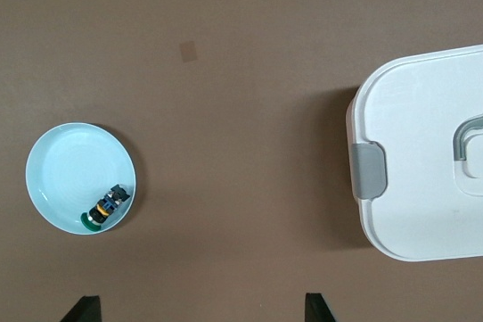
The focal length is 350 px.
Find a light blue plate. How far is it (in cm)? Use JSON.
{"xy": [77, 161], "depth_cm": 57.0}
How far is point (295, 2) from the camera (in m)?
0.512
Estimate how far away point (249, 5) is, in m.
0.518
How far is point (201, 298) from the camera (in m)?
0.591
